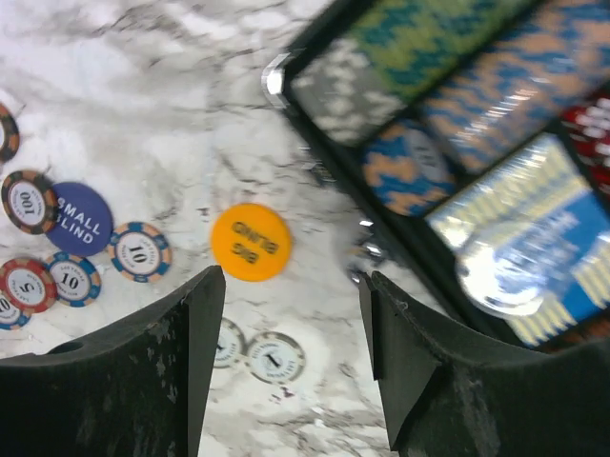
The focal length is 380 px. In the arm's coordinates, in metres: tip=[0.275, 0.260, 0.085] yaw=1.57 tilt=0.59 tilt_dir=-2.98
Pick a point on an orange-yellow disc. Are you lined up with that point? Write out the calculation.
Orange-yellow disc: at (251, 237)
Going straight down, the gripper lands at: (312, 229)
Error right in the image ≈ -0.036 m
Error up in the image ≈ -0.005 m
Image right, in the arm's axes = (cos(yaw), sin(yaw)) = (cos(1.57), sin(1.57)) = (0.001, 1.000)
Image up, in the arm's axes = (-sin(yaw), cos(yaw)) = (-1.000, 0.001)
Move = error right × image right + error up × image up = -0.036 × (0.001, 1.000) + (-0.005) × (-1.000, 0.001) = (0.005, -0.036) m
Target = tip + move = (0.275, 0.260) + (0.005, -0.036) = (0.280, 0.224) m
Distance to move = √(0.005² + (-0.036)²) = 0.036 m
Lined up (within 0.02 m)? 0.036 ≥ 0.02, so no
